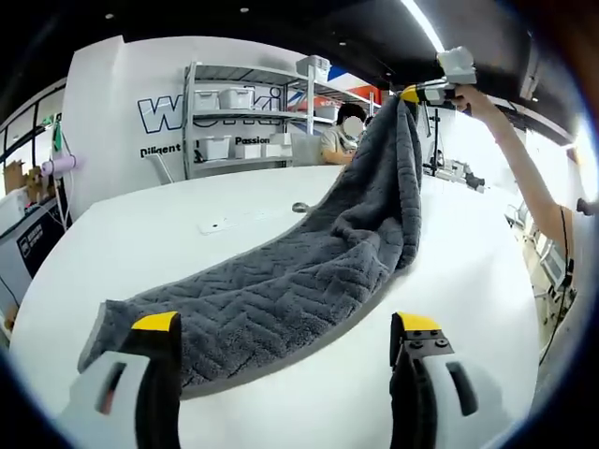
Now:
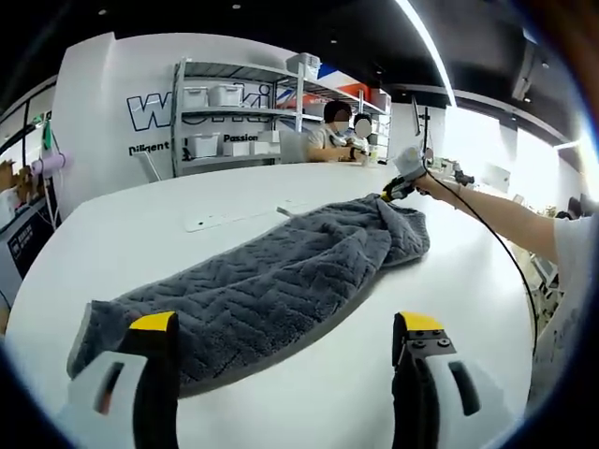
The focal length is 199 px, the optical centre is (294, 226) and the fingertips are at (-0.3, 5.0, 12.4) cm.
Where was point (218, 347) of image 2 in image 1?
[233, 348]
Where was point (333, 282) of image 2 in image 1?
[348, 286]
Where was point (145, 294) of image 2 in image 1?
[160, 294]
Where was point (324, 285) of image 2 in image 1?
[339, 289]
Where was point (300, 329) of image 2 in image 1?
[315, 332]
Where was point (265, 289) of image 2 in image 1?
[281, 292]
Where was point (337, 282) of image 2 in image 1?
[352, 286]
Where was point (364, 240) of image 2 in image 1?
[378, 245]
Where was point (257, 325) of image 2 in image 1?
[273, 328]
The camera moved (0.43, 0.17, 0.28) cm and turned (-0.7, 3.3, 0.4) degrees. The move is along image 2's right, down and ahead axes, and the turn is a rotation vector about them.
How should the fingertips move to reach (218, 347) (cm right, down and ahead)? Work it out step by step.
Match in image 1: (233, 348)
Lens distortion: too large to triangulate
Depth by eye: about 11.3 cm
Right of the camera: about -5.4 cm
Down from the camera: about 8.5 cm
Offset = (right, down, depth) - fingertips = (-5.4, 8.5, 11.3) - (-0.3, 5.0, 12.4) = (-5.1, 3.5, -1.1) cm
Between the fingers? no
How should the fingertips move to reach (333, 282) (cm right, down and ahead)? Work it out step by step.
Match in image 1: (348, 286)
Lens distortion: small
With the camera's turn undone = (348, 286) rotated by (0.7, -3.3, -0.4) degrees = (336, 282)
Disparity in x = 336 - 333 = 3 px, too small to triangulate
Depth by eye: about 17.5 cm
Right of the camera: about 3.6 cm
Down from the camera: about 5.2 cm
Offset = (right, down, depth) - fingertips = (3.6, 5.2, 17.5) - (-0.3, 5.0, 12.4) = (3.9, 0.2, 5.1) cm
Between the fingers? no
